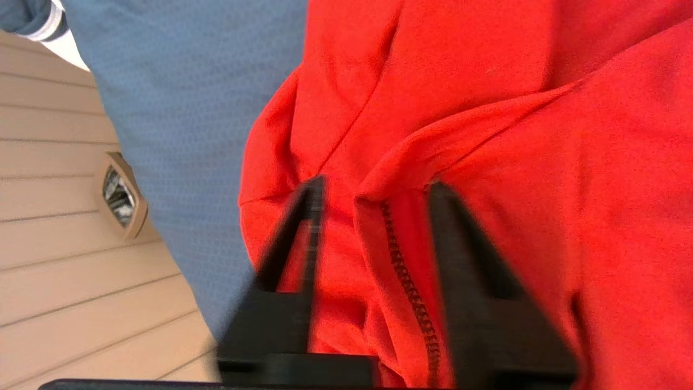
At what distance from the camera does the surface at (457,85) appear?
Roughly 15.4 cm.
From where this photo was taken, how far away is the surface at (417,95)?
Roughly 16.1 cm.
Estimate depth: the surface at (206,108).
Roughly 25.2 cm.
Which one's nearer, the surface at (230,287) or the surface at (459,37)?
The surface at (459,37).
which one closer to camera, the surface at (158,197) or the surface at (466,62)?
The surface at (466,62).
